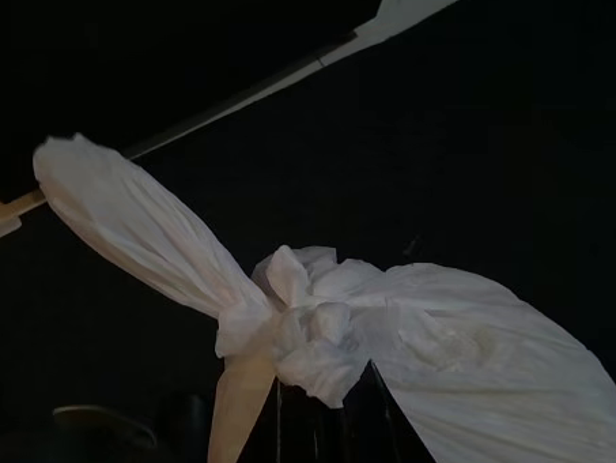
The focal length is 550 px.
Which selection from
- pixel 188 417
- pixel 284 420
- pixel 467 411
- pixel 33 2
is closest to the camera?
pixel 284 420

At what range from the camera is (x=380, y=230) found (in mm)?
646

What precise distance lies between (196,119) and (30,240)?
0.24m

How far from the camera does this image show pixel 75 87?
452 millimetres

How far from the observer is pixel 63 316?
59.0 cm

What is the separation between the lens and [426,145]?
0.68 m

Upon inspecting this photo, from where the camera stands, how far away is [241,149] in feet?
2.15

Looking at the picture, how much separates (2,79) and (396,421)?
421mm

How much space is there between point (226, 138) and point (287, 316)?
571 mm

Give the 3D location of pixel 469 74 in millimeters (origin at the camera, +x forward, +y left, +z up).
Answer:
(712, -202, 196)

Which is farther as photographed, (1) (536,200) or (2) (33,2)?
(1) (536,200)

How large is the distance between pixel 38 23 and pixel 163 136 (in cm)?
27.9

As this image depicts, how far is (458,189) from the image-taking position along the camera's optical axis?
0.67 meters

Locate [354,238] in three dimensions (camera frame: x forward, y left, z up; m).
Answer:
(0.641, -0.052, -0.009)

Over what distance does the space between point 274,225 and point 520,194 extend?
298 millimetres

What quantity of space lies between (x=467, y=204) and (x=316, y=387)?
0.61 metres

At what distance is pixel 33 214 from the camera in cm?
61.2

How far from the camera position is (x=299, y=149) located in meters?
0.66

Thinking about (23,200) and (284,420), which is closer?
(284,420)

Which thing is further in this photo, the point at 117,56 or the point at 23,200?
the point at 23,200

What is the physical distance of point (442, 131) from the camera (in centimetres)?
68.7

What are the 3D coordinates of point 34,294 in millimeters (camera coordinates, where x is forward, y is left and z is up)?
(592, 307, -71)

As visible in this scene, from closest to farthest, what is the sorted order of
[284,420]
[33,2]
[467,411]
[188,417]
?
[284,420] < [467,411] < [33,2] < [188,417]
